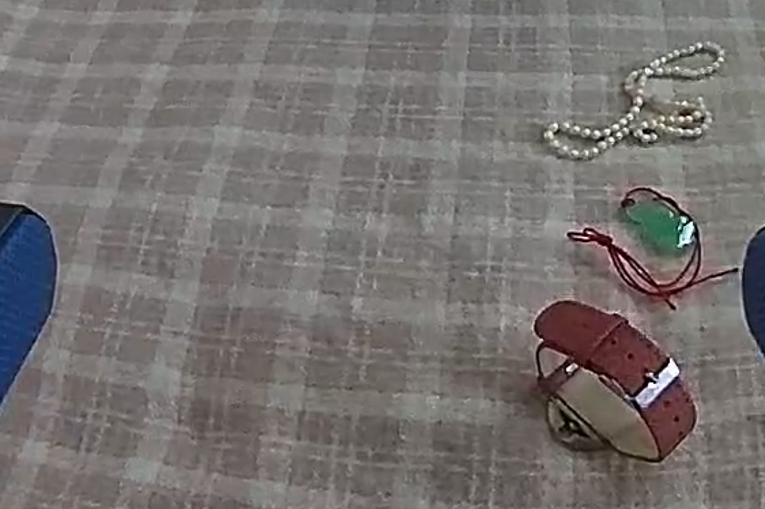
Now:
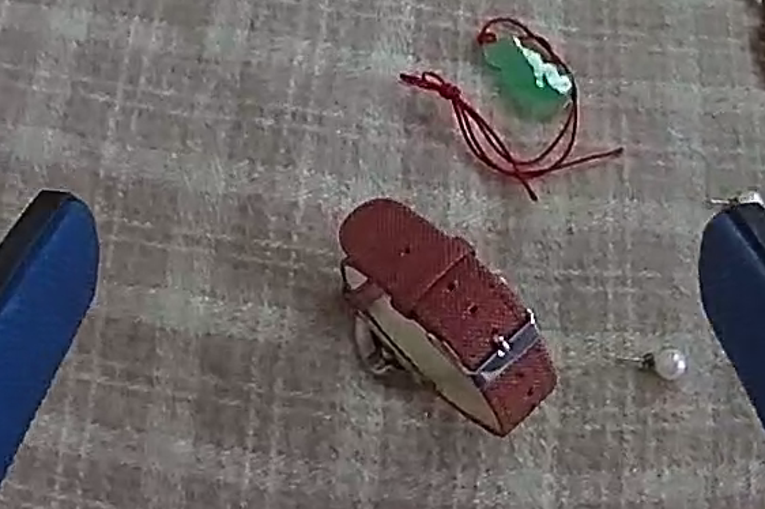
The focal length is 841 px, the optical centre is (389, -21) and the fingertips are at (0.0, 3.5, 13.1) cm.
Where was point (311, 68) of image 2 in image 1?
[502, 235]
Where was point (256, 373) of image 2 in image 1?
[476, 446]
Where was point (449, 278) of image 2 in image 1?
[612, 337]
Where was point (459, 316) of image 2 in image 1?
[620, 361]
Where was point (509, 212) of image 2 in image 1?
[656, 322]
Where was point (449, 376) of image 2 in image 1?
[619, 428]
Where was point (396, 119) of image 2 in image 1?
[567, 264]
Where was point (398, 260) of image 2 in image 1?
[575, 333]
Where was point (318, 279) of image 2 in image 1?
[519, 378]
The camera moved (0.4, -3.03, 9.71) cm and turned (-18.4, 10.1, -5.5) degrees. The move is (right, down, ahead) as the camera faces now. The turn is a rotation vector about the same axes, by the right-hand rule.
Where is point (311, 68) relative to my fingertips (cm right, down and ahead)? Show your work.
In image 1: (502, 235)
Lens distortion: too large to triangulate
Estimated depth ≈ 24.7 cm
Right of the camera = (x - centre x) * depth / focal length = (311 - 389) * 24.7 / 841 = -2.3 cm
Down from the camera = (y - centre y) * depth / focal length = (68 - (-21)) * 24.7 / 841 = 2.6 cm
From the fingertips = (right, down, depth) - fingertips = (-2.3, 2.6, 24.7) - (0.0, 3.5, 13.1) = (-2.3, -0.9, 11.6) cm
Between the fingers? no
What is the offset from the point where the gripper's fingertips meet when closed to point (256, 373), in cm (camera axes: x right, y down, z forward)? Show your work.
In image 1: (476, 446)
Lens distortion: too large to triangulate
Estimated depth ≈ 20.1 cm
Right of the camera ≈ -3.5 cm
Down from the camera ≈ 10.3 cm
From the fingertips = (right, down, depth) - fingertips = (-3.5, 10.3, 20.1) - (0.0, 3.5, 13.1) = (-3.5, 6.8, 7.0) cm
Between the fingers? no
